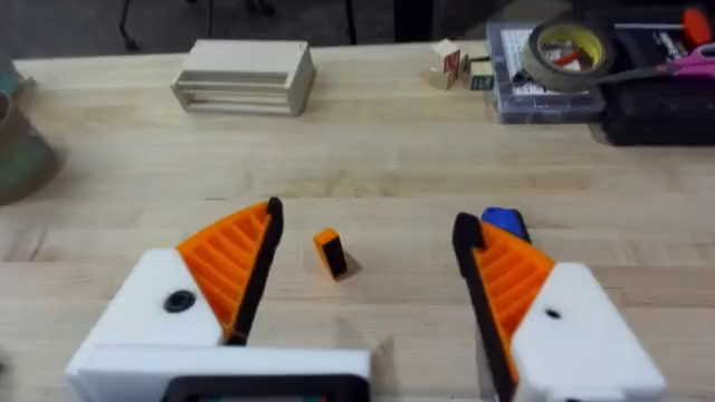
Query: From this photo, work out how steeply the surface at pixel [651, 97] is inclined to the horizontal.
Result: 10 deg
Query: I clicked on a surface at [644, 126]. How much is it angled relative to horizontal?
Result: 87 deg
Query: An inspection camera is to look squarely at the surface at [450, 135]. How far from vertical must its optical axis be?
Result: 0 deg
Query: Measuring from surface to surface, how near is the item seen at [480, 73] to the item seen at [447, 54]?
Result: 1.6 cm
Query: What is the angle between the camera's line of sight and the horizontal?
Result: 56 deg
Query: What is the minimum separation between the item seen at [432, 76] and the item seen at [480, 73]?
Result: 2.2 cm
